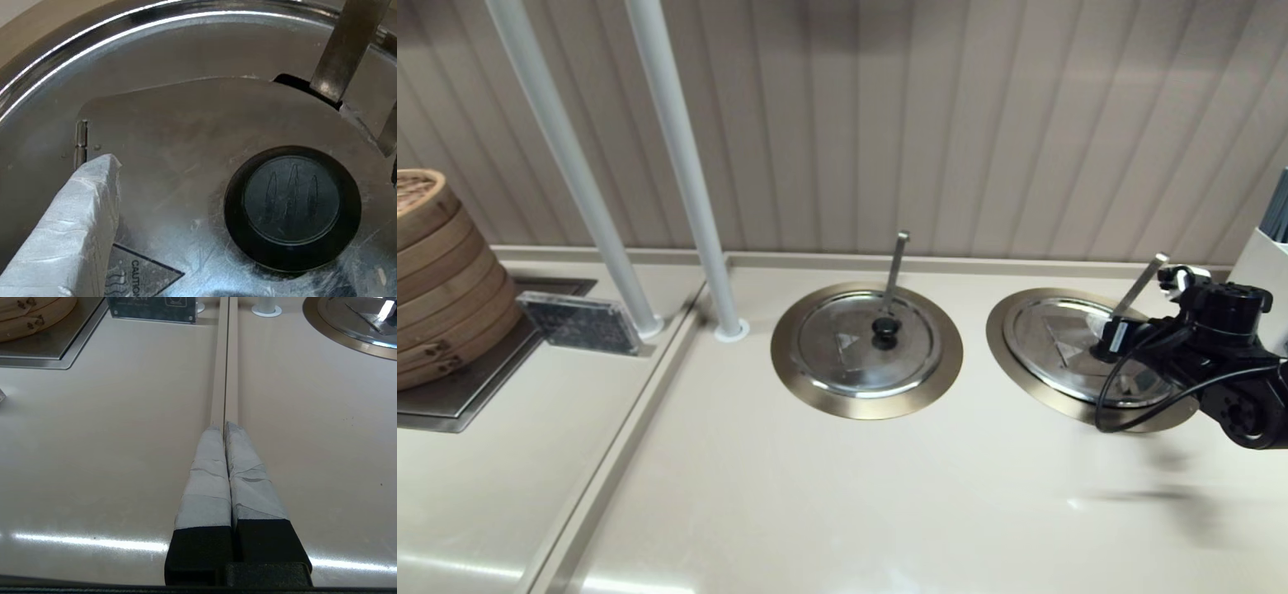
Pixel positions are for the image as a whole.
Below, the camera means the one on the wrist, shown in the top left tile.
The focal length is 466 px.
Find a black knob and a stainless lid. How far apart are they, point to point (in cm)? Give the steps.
Black knob: at (292, 206), depth ≈ 14.8 cm
Stainless lid: at (190, 119), depth ≈ 17.3 cm
Difference in the image plane ≈ 4.6 cm
Depth difference = 17.3 − 14.8 = 2.5 cm
Total distance = √(difference in the image plane² + depth difference²) = √(4.6² + 2.5²) = 5.2 cm
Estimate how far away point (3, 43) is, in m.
0.208
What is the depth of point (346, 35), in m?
0.153
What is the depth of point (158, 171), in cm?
16.3
